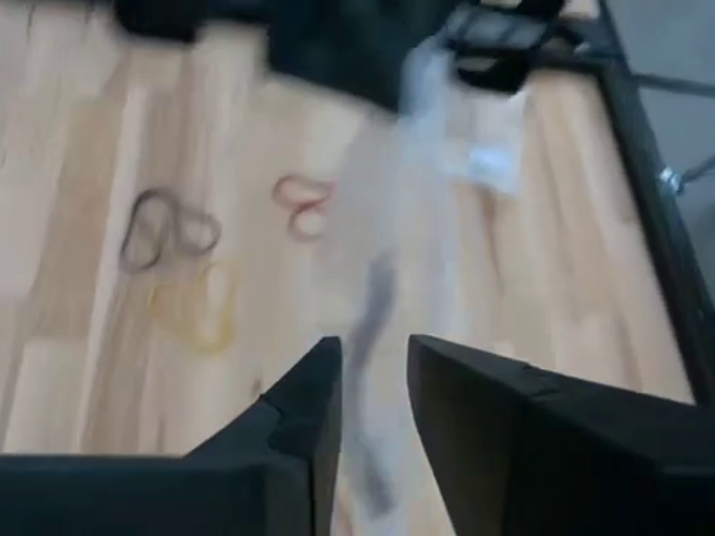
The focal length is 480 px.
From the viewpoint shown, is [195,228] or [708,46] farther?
[708,46]

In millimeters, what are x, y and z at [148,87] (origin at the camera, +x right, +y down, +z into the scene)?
(-202, -174, 449)

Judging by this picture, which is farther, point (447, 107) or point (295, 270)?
point (447, 107)

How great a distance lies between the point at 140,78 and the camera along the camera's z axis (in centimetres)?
45.0

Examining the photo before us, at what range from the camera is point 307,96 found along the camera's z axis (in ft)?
1.618

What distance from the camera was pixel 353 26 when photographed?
160mm

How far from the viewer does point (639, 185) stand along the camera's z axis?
550mm

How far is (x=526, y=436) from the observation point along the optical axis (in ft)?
0.212

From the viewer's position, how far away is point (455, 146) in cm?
51.5

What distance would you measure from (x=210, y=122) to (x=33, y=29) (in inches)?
7.66

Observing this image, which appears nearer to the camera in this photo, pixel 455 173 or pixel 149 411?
pixel 149 411

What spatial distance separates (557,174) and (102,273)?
1.531ft

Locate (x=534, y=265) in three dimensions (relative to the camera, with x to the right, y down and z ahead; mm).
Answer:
(172, -2, 484)

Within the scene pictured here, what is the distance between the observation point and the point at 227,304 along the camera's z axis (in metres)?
0.389

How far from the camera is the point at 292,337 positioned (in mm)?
393

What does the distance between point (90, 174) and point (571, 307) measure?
45.8 centimetres

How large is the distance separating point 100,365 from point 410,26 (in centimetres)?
32.2
